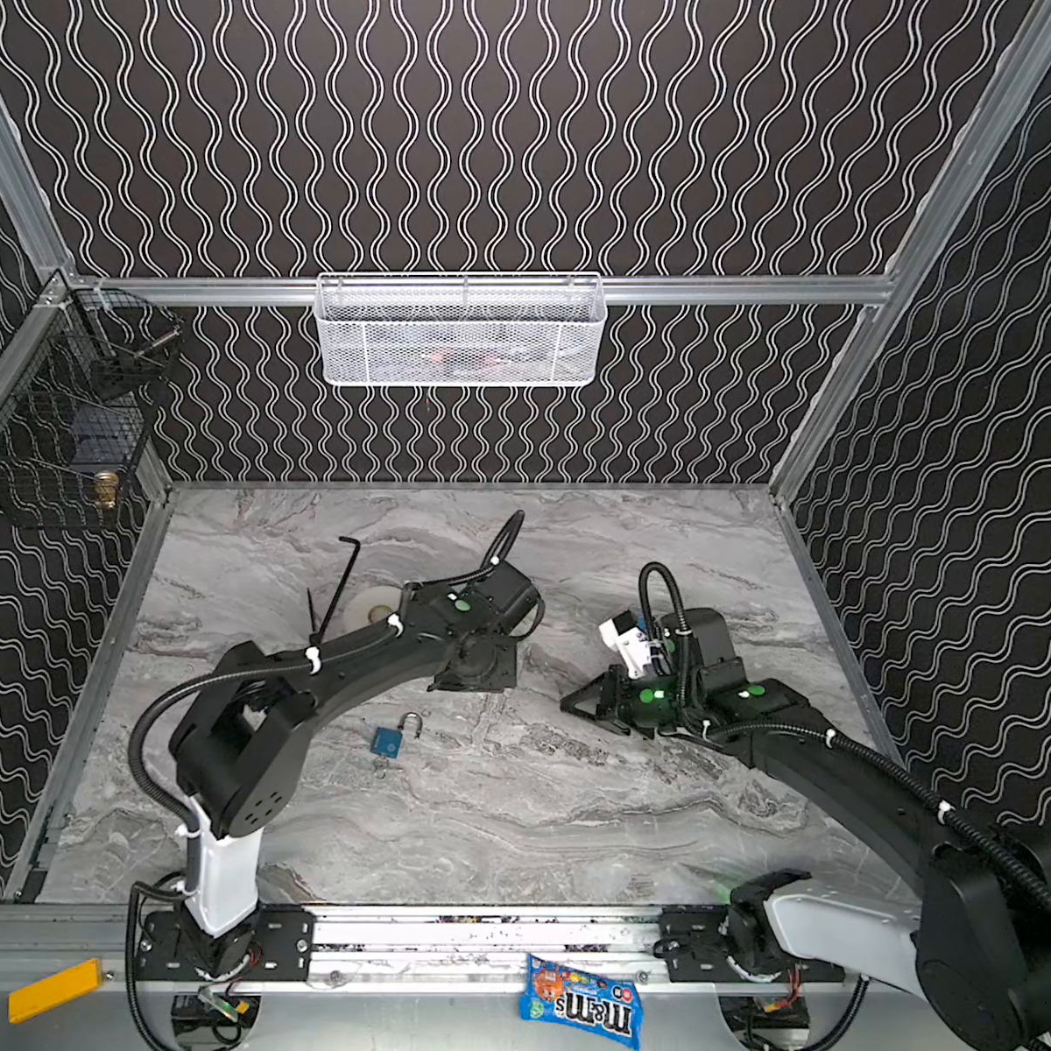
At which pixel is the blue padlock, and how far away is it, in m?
(385, 741), 0.909 m
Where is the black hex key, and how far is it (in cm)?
(347, 571), 109.8 cm
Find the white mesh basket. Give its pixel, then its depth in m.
(516, 337), 0.958 m
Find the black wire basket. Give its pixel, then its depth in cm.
(72, 433), 92.5 cm
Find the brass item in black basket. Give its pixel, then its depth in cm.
(103, 480), 82.4 cm
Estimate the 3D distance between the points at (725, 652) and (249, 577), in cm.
75.3
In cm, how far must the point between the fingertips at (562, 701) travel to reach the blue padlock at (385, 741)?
25.5
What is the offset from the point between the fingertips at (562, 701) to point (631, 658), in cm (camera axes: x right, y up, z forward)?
7.1, 6.3, -5.4
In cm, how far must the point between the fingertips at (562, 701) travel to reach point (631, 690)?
11.2
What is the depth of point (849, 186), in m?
0.858
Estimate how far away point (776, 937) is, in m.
0.643
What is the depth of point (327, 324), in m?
0.865
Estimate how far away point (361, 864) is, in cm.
81.9
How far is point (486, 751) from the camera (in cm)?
91.0
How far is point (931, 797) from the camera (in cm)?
48.4
